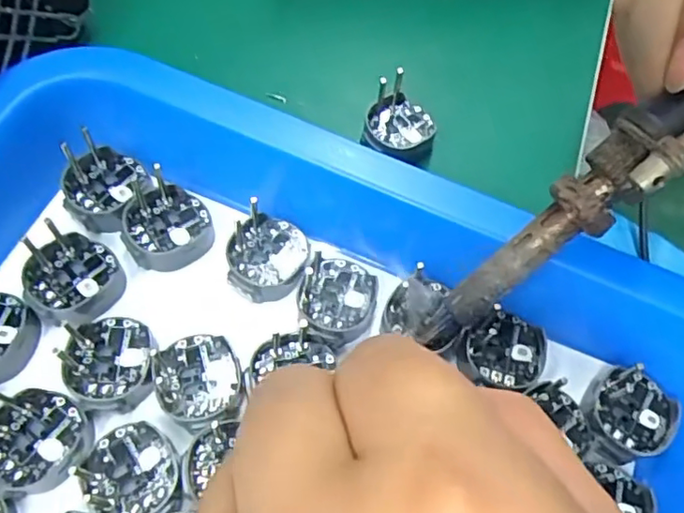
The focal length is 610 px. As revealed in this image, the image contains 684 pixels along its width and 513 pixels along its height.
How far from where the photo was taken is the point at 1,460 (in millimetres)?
174

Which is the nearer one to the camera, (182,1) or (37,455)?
(37,455)

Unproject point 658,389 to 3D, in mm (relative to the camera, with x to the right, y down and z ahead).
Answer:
(101, 42, 195)

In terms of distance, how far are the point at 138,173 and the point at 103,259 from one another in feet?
0.11

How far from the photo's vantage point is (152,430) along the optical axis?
0.593 ft

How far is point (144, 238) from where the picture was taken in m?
0.21

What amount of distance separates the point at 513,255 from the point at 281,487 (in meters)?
0.11

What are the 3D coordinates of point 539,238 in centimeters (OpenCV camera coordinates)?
(5.7, -0.5, 17.8)

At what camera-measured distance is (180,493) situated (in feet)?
0.57

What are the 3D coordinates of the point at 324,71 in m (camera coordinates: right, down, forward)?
(-0.008, -0.080, 0.267)

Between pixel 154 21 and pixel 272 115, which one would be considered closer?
pixel 272 115

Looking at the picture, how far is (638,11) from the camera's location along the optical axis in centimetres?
17.1

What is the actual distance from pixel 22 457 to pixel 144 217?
0.08 meters

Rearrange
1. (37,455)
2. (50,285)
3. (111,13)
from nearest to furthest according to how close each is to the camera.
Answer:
(37,455)
(50,285)
(111,13)

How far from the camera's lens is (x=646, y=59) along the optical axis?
0.566ft

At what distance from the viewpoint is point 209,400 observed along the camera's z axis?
0.18m

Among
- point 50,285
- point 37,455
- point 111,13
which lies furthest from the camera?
point 111,13

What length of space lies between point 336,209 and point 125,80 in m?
0.08

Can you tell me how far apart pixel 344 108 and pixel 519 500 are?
19.2 centimetres

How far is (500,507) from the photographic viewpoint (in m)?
0.08

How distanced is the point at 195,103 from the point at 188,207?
0.04m

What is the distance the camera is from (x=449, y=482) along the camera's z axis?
8.4cm

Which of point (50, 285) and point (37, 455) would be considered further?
point (50, 285)
